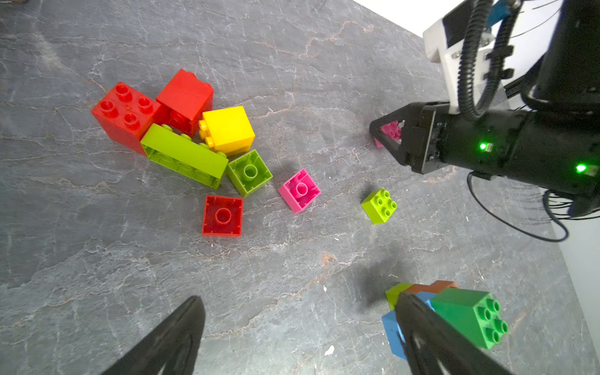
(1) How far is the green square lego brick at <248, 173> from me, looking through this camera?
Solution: 211 millimetres
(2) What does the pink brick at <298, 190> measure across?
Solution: 37 millimetres
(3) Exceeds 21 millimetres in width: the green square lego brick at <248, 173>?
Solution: yes
